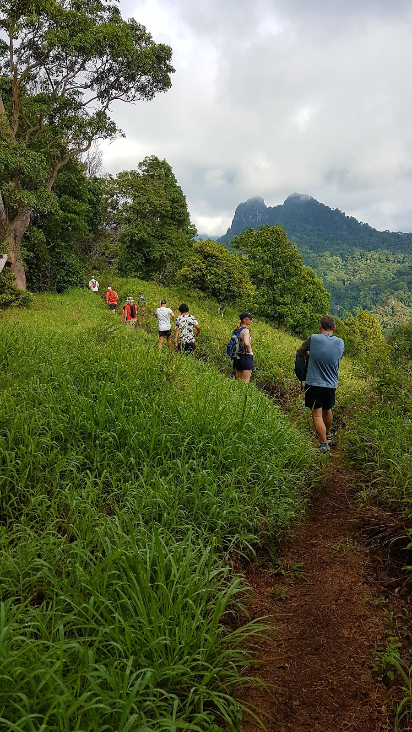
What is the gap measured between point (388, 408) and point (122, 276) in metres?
24.5

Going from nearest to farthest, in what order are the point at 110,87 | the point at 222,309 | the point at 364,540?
1. the point at 364,540
2. the point at 110,87
3. the point at 222,309

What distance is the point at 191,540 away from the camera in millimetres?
2289

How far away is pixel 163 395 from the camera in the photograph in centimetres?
397

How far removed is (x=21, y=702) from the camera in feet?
4.38

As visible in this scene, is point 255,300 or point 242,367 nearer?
point 242,367

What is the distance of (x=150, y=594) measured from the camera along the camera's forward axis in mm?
1780

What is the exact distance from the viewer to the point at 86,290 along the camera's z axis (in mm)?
18766

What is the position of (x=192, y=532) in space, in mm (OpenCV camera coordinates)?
(-92, 1133, 2342)

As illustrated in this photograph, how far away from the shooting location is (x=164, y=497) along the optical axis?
2.65 meters

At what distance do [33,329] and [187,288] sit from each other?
1594 centimetres

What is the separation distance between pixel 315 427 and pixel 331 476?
2.27 feet

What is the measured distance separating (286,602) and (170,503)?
1.01 m

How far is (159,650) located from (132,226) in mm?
26297

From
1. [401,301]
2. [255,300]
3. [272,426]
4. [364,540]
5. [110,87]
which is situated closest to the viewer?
[364,540]

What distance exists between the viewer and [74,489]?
2756 millimetres

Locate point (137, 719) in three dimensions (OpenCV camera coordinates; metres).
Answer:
(-0.27, 1.41, 1.37)

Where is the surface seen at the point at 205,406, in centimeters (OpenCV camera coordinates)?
(0, 43, 369)

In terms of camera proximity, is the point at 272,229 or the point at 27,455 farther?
the point at 272,229

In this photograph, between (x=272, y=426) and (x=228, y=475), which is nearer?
(x=228, y=475)

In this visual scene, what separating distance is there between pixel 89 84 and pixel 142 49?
256 centimetres

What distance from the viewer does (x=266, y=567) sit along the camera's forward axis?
255 centimetres

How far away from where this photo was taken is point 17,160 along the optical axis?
9.85m
